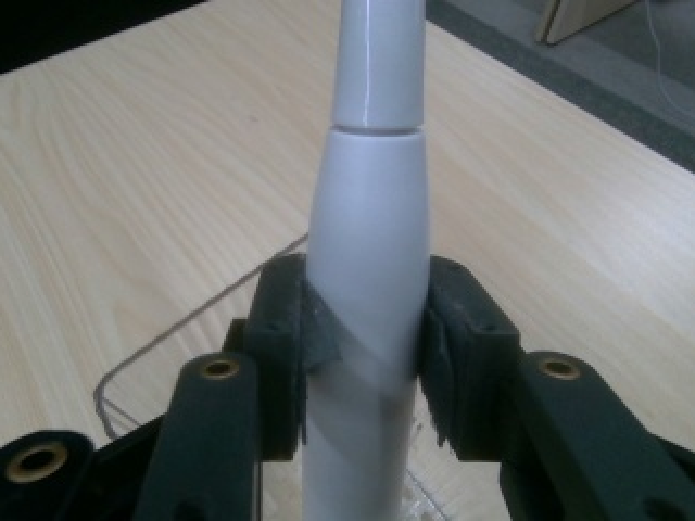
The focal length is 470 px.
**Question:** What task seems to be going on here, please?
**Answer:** Gripping a smooth, upright object

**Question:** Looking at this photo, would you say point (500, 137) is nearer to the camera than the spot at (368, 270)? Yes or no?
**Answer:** No

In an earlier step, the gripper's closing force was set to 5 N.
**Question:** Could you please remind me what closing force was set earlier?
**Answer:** The closing force was set to 5 N.

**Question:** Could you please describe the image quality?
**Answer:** Slightly soft and grainy

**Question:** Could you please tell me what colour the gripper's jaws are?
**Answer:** Black or very dark grey

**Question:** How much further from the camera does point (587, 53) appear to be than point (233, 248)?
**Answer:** 1.19 m

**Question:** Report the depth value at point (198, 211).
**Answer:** 0.30 m

